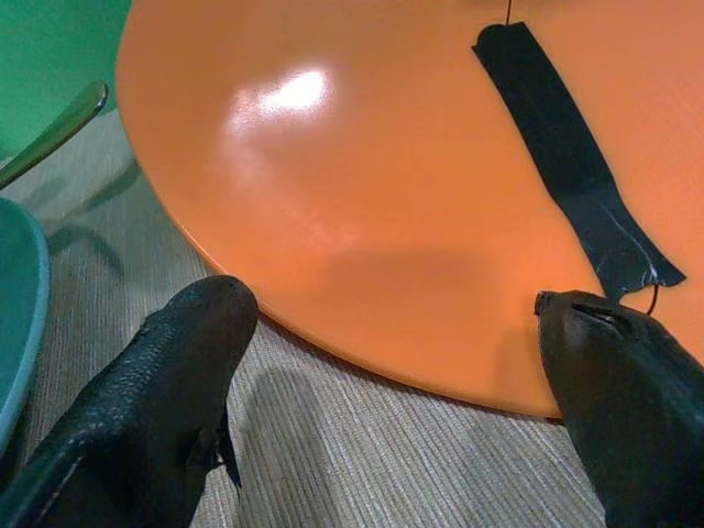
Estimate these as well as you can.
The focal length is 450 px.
From the look of it, the spot at pixel <334, 461> is 0.101 meters from the camera.
The distance of the spot at pixel <398, 260> from the spot at pixel <334, 461> is about 0.054 meters.
The straight-line distance between the spot at pixel <329, 117> and the spot at pixel <523, 99> is 0.062 meters.
The camera is separated from the spot at pixel <587, 215> by 0.120 meters.
